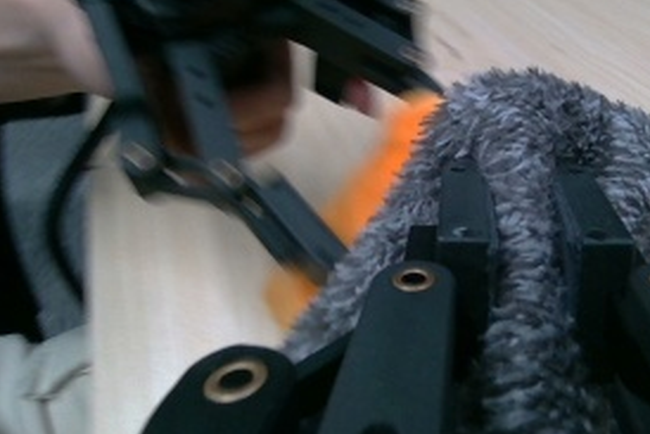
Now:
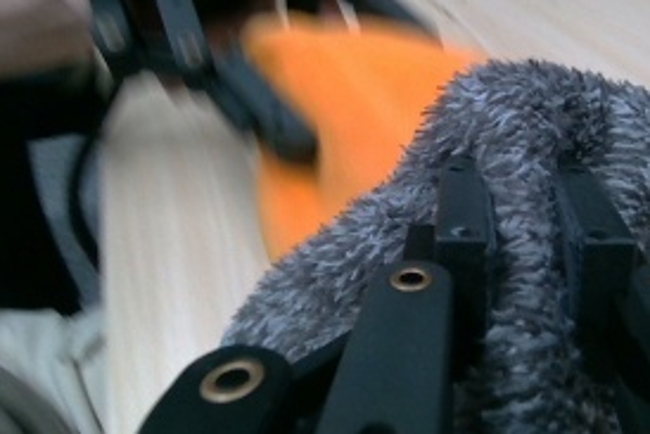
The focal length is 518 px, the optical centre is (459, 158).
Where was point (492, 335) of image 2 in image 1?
moved
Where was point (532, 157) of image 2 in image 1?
moved
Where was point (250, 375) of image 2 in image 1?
on the gripper
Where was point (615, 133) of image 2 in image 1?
moved
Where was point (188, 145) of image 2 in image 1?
hidden
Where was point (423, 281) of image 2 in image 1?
on the gripper
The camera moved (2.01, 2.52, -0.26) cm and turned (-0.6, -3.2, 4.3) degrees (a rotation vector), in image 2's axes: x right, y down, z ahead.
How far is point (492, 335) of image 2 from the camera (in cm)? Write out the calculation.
In image 1: it moved, so can't triangulate
Depth: about 7.6 cm
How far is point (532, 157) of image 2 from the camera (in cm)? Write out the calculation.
In image 1: it moved, so can't triangulate
Depth: about 9.6 cm
